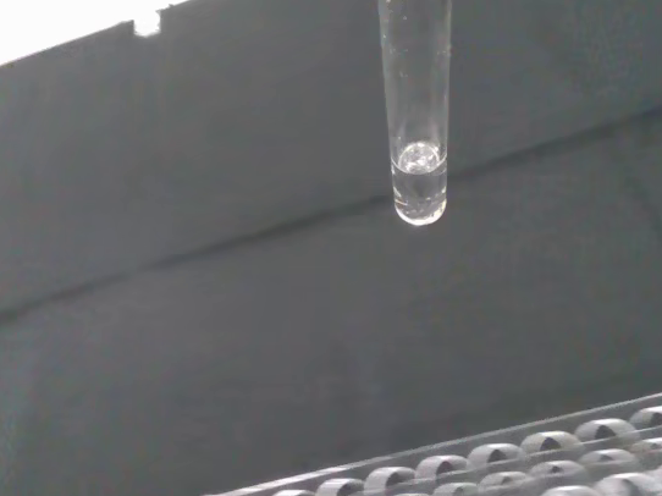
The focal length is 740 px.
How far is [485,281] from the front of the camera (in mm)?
472

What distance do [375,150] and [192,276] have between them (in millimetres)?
168

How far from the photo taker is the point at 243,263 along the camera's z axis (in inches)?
21.34

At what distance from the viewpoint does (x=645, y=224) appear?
46.3cm

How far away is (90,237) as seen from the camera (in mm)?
607

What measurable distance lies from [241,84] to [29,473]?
0.360m

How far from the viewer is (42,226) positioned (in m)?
0.633

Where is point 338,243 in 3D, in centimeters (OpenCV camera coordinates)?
(0.6, -0.3, 52.6)

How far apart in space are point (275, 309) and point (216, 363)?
5.3cm

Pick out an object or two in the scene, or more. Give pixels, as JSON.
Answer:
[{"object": "test tube", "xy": [415, 88]}]

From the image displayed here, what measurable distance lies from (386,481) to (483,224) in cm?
20.5

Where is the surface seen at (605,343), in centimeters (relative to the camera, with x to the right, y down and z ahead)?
(15.5, 5.4, 42.5)

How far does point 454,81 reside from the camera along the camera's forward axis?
1.936 feet

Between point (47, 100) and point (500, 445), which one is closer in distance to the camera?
point (500, 445)

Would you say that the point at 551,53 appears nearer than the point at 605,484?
No

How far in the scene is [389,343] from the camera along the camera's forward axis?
46.6 cm

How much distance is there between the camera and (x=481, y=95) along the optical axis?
1.874ft

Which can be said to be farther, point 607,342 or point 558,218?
point 558,218
